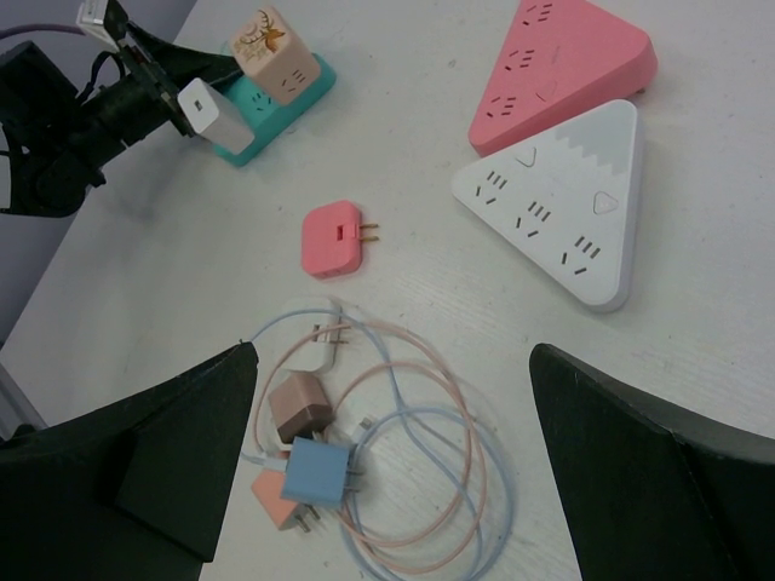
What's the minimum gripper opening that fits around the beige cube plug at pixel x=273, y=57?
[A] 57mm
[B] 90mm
A
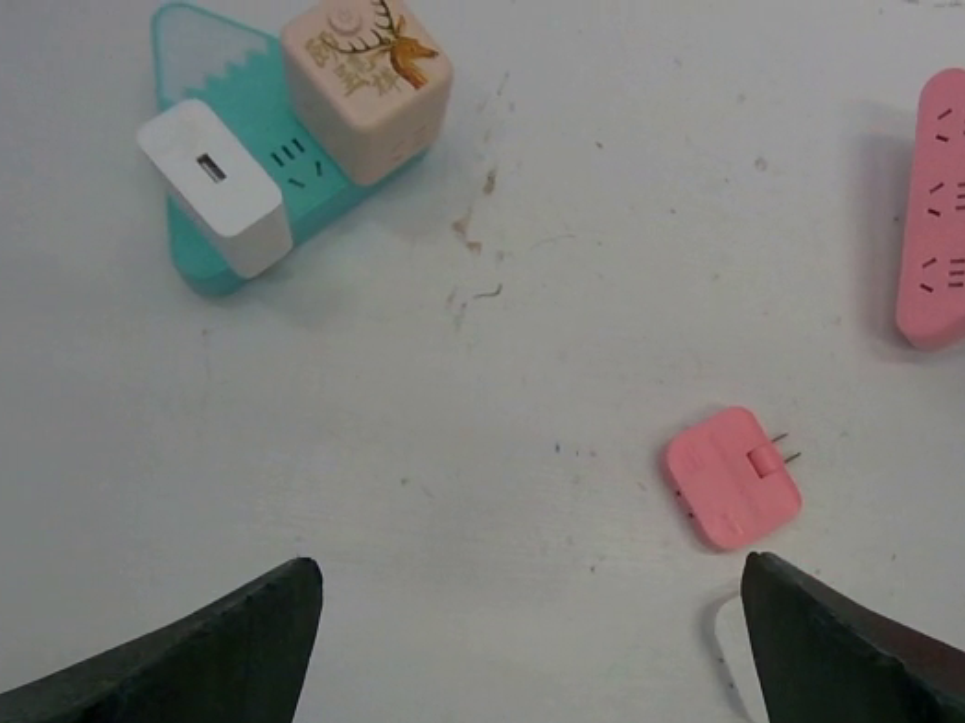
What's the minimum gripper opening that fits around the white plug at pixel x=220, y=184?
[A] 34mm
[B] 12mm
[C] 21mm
A
